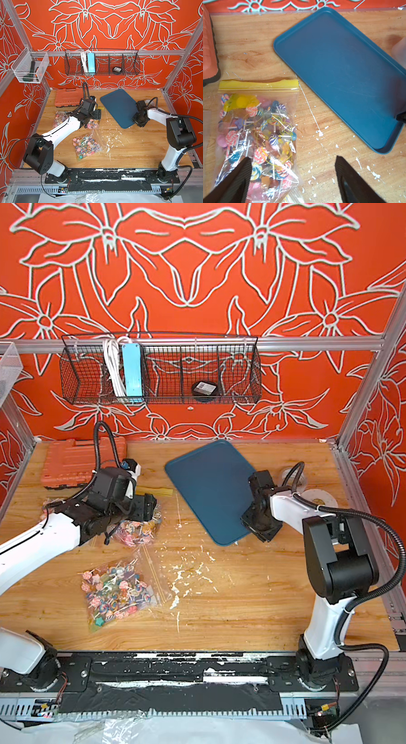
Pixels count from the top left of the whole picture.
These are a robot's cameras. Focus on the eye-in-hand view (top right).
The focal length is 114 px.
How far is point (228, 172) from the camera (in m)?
0.185
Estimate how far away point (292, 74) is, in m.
0.298
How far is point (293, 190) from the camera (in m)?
0.217
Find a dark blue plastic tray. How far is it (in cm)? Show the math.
Pixel: (338, 70)
Opposite edges: (300, 21), (403, 124)
Size in pixels = √((403 - 300)² + (124 - 21)²) = 146 px
True size ≈ 39.2 cm
Depth = focal length × true size / size in pixels = 114 × 39.2 / 146 = 30.6 cm
